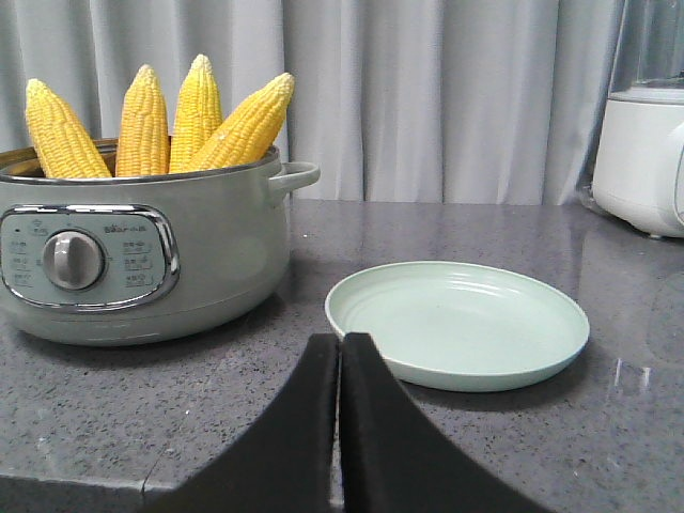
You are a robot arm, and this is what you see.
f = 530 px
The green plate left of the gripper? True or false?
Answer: false
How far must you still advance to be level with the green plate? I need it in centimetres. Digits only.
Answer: 27.7
